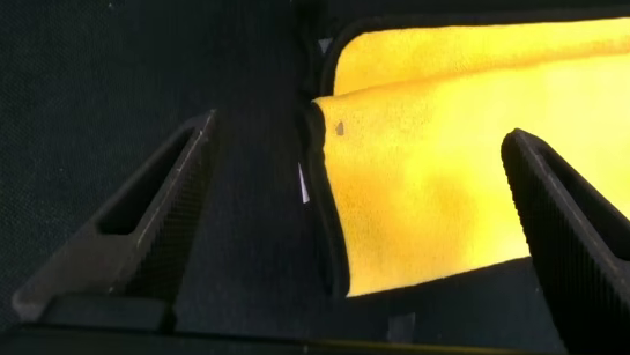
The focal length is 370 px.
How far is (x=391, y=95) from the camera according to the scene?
0.215 metres

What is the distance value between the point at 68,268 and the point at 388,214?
0.573ft

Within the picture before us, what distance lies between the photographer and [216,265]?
0.215m

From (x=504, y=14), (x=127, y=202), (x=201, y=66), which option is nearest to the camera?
(x=127, y=202)

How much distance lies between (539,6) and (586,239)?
0.785ft

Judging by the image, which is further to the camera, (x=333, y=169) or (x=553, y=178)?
(x=333, y=169)

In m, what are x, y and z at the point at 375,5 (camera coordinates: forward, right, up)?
(0.228, 0.038, 0.107)

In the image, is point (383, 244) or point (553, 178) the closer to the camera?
point (553, 178)

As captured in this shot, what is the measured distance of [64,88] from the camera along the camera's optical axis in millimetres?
198

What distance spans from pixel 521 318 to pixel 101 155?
0.948 ft

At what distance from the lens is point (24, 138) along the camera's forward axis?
0.195 m

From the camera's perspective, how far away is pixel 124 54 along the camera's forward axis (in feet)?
0.665

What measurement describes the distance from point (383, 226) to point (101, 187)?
0.157 metres

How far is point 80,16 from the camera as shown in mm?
198

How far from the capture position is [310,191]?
0.693 ft

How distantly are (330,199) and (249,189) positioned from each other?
0.048 meters

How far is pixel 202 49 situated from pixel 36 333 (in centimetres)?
18.7

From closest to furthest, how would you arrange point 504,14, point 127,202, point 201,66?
point 127,202
point 201,66
point 504,14

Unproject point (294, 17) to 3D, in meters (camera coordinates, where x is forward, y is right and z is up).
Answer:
(0.219, -0.012, 0.095)

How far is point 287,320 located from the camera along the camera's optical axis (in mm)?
224

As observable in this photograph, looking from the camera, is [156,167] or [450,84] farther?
[450,84]

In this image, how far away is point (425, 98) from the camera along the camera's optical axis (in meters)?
0.217

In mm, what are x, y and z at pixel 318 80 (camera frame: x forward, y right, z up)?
(219, 2, 57)
